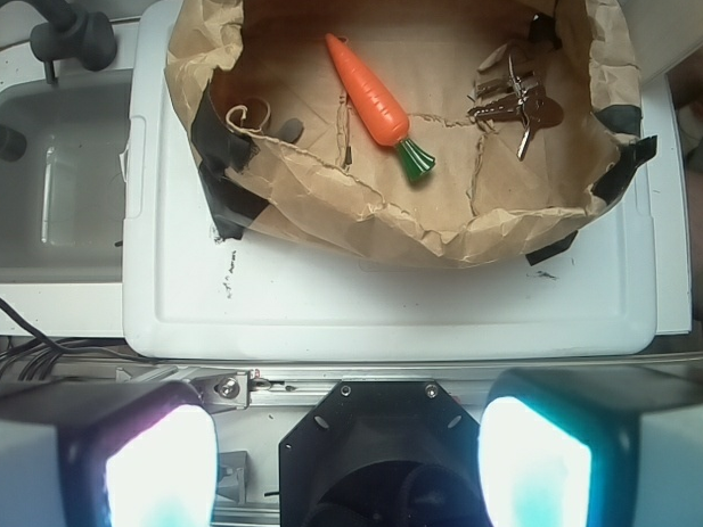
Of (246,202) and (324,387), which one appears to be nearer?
(246,202)

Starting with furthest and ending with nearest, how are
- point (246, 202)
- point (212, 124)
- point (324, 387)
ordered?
point (324, 387)
point (246, 202)
point (212, 124)

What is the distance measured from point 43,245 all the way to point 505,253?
1.256ft

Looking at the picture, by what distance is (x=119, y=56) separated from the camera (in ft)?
0.993

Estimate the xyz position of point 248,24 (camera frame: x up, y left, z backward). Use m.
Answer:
(0.188, 0.080, -0.286)

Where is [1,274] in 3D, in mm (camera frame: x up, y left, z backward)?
(-9, 313, -300)

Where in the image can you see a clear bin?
[56,187]

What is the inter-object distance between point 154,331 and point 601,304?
0.346 metres

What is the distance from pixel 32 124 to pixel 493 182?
16.24 inches

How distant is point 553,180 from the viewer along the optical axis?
28.5 centimetres

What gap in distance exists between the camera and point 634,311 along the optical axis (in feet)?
0.945

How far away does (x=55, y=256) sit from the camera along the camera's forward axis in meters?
0.316

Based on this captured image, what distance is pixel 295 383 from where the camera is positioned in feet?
0.913

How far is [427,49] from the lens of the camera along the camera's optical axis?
0.295 metres

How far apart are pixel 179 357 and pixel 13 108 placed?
286 mm

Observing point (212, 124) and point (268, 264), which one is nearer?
point (212, 124)

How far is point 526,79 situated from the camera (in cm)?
28.5

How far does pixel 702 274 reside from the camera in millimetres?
294
